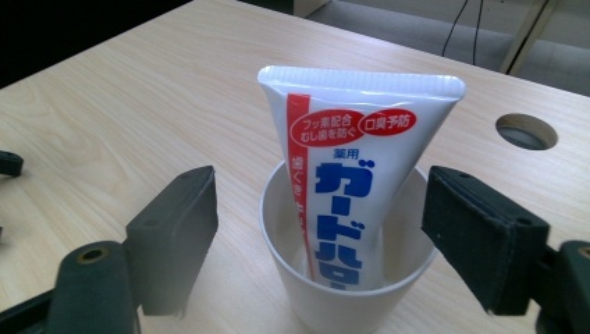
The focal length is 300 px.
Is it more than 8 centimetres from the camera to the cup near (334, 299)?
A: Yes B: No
A
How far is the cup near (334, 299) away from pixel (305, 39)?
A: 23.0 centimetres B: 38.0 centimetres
B
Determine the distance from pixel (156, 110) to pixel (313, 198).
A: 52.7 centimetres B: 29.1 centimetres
B
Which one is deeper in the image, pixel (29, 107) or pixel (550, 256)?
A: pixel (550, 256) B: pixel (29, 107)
B
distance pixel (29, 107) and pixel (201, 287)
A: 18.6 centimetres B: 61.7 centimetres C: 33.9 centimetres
C
